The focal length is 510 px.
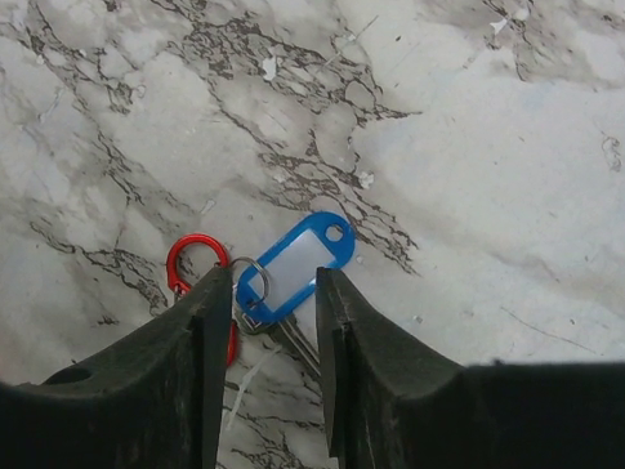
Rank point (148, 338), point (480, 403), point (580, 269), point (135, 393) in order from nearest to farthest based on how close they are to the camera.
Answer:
point (480, 403) → point (135, 393) → point (148, 338) → point (580, 269)

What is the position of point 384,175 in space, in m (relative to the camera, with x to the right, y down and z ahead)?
(0.026, -0.021, 0.186)

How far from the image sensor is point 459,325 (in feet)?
0.599

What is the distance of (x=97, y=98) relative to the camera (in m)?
0.191

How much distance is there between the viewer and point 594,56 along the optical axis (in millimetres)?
184

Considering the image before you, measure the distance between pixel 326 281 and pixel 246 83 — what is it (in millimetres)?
95

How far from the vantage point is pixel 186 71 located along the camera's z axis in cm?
19.0

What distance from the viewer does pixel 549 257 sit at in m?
0.182

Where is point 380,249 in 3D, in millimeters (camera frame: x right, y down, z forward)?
(25, 5, 185)

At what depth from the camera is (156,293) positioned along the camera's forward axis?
0.615ft

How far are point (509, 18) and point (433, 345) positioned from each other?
12.3cm

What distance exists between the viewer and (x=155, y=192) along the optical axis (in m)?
0.189

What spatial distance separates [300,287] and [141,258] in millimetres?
61

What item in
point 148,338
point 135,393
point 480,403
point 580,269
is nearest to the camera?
point 480,403

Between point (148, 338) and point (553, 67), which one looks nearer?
point (148, 338)

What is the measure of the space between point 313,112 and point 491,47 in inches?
2.75

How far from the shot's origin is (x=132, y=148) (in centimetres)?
19.0

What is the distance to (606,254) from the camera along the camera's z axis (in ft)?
0.595

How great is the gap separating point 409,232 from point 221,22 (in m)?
0.107

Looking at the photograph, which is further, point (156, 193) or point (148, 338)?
point (156, 193)

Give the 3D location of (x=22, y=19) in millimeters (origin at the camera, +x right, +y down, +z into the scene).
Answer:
(-116, -86, 194)

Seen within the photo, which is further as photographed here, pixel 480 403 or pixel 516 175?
pixel 516 175

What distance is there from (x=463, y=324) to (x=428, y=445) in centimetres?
14.3
